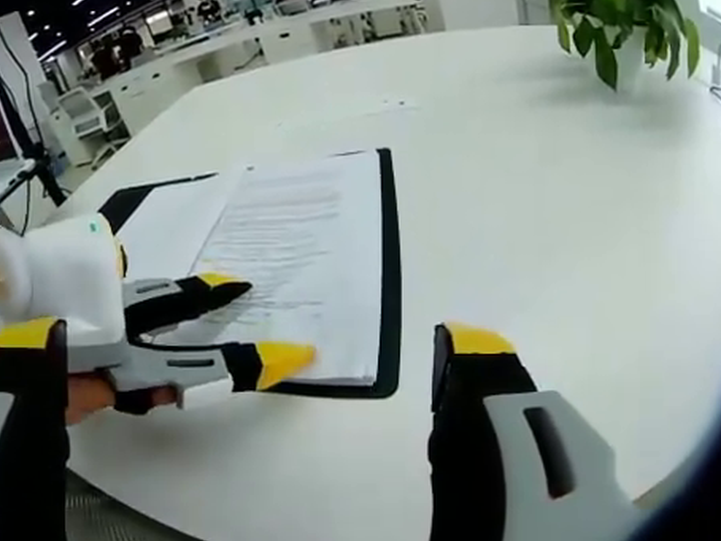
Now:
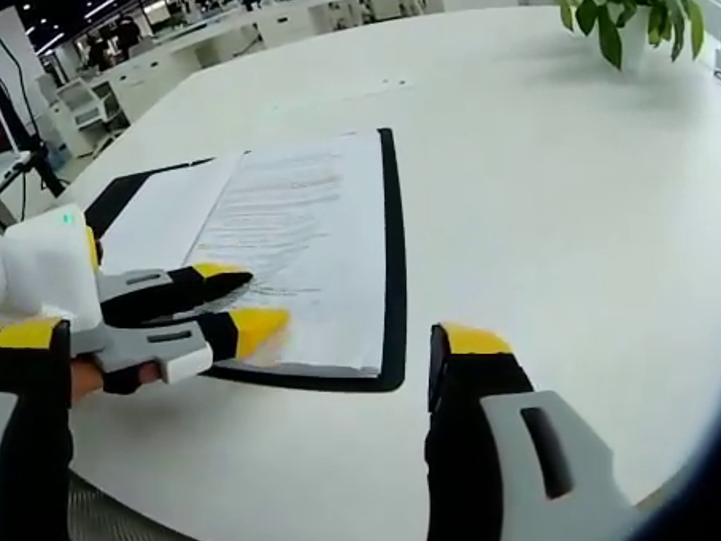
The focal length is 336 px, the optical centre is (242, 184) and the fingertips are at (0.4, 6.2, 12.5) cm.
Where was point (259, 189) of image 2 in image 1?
[261, 205]
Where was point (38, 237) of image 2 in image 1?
[65, 244]
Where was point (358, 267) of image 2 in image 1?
[356, 282]
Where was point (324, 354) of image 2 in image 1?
[324, 364]
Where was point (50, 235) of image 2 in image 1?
[77, 243]
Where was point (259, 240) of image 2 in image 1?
[261, 253]
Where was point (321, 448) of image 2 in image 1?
[320, 451]
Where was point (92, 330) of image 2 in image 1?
[112, 345]
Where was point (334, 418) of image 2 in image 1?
[333, 424]
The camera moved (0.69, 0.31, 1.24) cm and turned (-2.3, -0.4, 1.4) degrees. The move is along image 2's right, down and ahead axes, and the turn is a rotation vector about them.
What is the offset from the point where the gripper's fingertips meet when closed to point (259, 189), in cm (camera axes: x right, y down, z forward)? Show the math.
In image 1: (261, 205)
Lens distortion: small
Without the rotation = (261, 205) rotated by (2.3, 0.4, -1.4) degrees = (264, 191)
Parallax in x = 264 - 259 = 5 px, too small to triangulate
Depth ≈ 36.8 cm
Right of the camera = (x - centre x) * depth / focal length = (259 - 242) * 36.8 / 336 = 1.9 cm
Down from the camera = (y - centre y) * depth / focal length = (189 - 184) * 36.8 / 336 = 0.5 cm
Offset = (right, down, depth) - fingertips = (1.9, 0.5, 36.8) - (0.4, 6.2, 12.5) = (1.5, -5.7, 24.3) cm
Between the fingers? no
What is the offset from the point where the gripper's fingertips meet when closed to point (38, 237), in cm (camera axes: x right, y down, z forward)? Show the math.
In image 1: (65, 244)
Lens distortion: too large to triangulate
Depth ≈ 14.0 cm
Right of the camera ≈ -9.9 cm
Down from the camera ≈ 2.6 cm
Offset = (right, down, depth) - fingertips = (-9.9, 2.6, 14.0) - (0.4, 6.2, 12.5) = (-10.3, -3.6, 1.5) cm
Between the fingers? no
